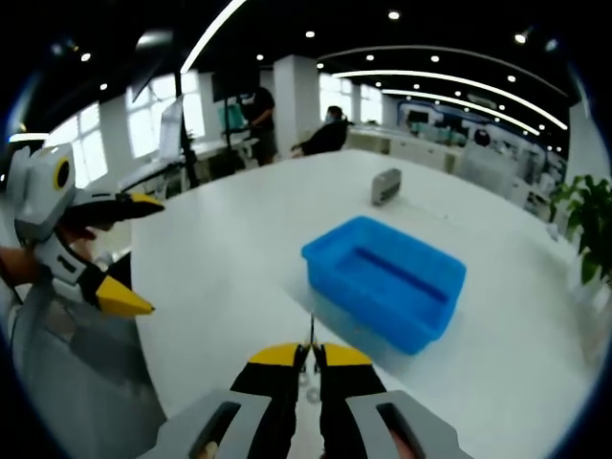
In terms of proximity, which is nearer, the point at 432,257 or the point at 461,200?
the point at 432,257

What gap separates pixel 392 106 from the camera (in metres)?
4.759

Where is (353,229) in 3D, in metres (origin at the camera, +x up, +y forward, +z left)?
(0.021, 0.280, -0.063)

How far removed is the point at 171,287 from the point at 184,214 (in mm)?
269

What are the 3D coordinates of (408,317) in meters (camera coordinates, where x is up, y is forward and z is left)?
(-0.061, 0.147, -0.083)

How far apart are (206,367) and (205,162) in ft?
9.344

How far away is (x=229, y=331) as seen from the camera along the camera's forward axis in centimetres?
19.7

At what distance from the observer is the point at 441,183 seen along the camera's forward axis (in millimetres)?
626

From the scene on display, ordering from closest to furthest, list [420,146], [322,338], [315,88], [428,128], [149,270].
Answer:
1. [322,338]
2. [149,270]
3. [420,146]
4. [315,88]
5. [428,128]

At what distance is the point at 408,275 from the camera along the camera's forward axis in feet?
0.819

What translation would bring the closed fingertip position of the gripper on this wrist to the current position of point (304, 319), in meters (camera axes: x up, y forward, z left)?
(-0.020, 0.086, 0.008)

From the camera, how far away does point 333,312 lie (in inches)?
8.61

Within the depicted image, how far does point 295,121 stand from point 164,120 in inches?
122.71

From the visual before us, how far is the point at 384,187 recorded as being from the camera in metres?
0.416

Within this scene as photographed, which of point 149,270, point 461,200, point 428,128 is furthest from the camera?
point 428,128

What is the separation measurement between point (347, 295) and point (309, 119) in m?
3.983

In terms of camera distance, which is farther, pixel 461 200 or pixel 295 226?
pixel 461 200

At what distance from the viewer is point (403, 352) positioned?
0.556 feet

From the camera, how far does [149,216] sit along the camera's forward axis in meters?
0.462

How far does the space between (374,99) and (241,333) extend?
6.529 metres

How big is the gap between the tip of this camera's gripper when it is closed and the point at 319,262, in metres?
0.093

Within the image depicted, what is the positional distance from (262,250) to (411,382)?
27.3 centimetres

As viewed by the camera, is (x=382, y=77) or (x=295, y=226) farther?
(x=382, y=77)

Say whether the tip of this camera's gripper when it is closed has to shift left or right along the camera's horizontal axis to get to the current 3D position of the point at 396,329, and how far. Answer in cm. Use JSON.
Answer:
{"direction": "right", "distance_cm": 7.8}

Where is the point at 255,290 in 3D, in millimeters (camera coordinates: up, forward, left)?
(-58, 247, 67)

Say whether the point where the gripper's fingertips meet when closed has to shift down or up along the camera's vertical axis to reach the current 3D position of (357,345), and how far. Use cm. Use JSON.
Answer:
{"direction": "down", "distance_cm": 4.0}

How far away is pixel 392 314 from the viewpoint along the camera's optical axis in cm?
15.9
